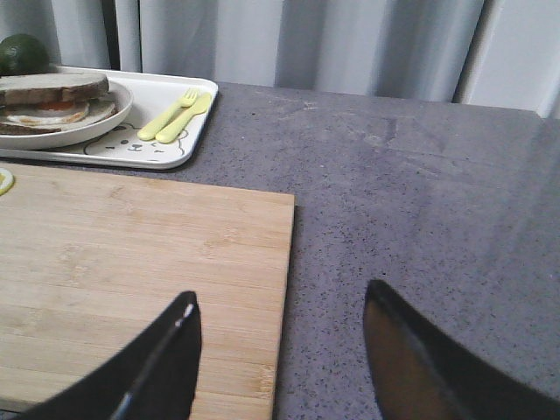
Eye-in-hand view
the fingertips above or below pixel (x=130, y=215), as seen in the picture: below
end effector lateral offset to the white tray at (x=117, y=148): left 19 cm
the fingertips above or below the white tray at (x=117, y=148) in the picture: below
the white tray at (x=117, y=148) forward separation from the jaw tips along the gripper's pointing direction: 40 cm
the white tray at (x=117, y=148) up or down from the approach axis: down
